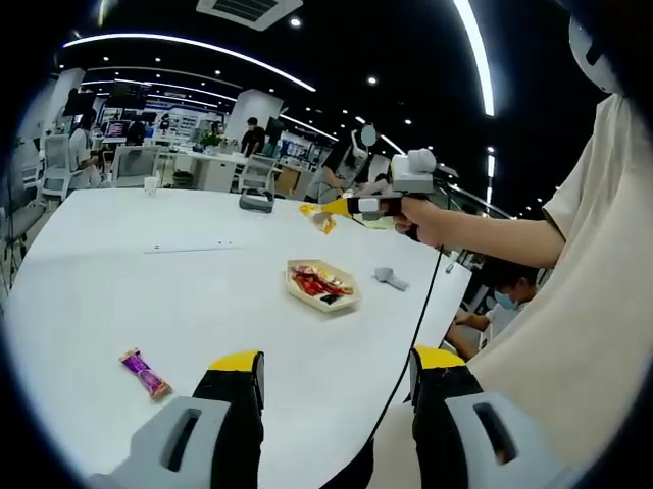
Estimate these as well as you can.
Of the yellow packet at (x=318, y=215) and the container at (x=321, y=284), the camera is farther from the container.
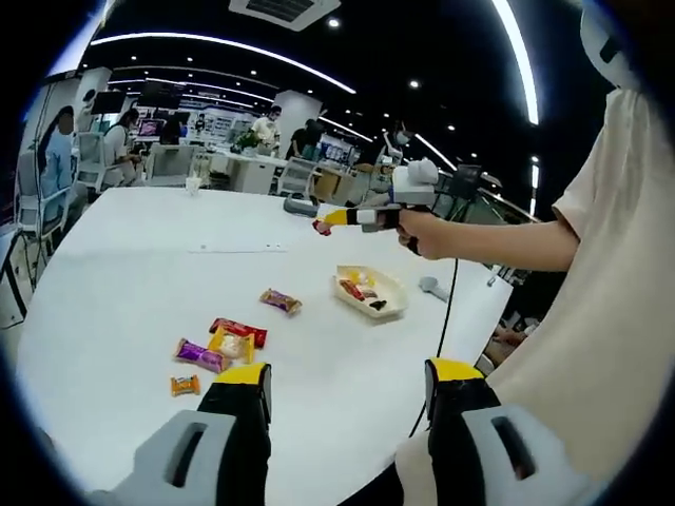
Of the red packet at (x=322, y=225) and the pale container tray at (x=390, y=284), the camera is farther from the pale container tray.
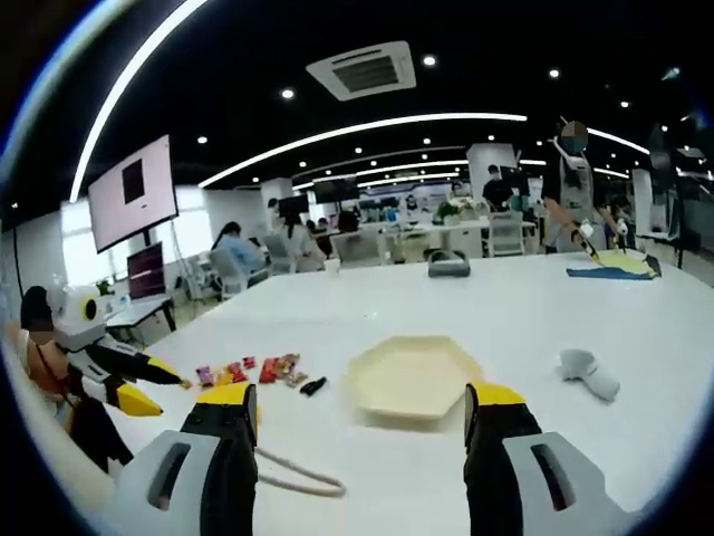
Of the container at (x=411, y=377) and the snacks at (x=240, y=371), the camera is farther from the snacks.
